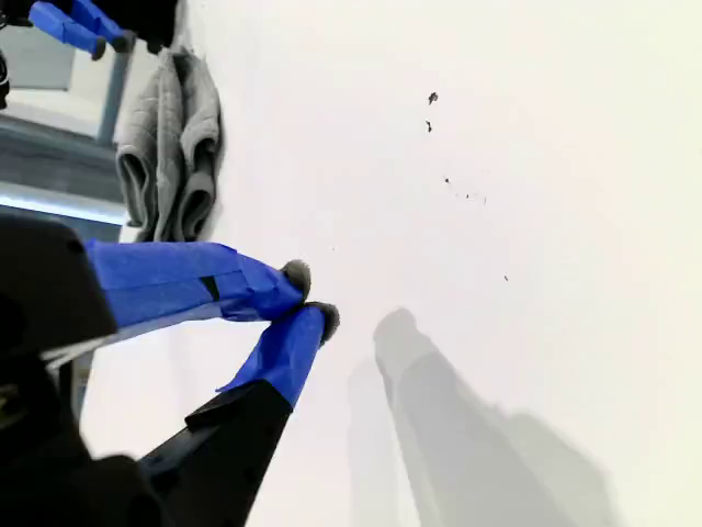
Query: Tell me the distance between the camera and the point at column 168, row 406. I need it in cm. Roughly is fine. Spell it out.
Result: Thirty-four centimetres.
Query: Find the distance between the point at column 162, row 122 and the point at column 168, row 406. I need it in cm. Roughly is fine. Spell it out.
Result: Twenty centimetres.
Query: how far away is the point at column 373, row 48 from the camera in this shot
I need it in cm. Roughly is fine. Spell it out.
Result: Eighteen centimetres.
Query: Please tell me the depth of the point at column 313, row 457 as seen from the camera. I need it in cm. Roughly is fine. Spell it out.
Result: Eighteen centimetres.
